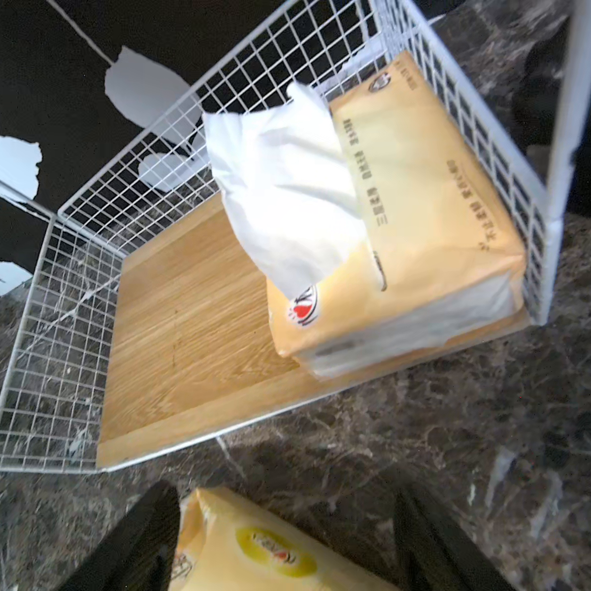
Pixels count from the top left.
After releasing the pale yellow pack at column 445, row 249, which way in the camera image should the wrist move to get to the white tissue, left or right?
Options: left | right
Answer:
left
Turning the photo 90 degrees so its left edge becomes the bottom, would the pale yellow pack be below or above the gripper?
Options: above | below
Answer:
above
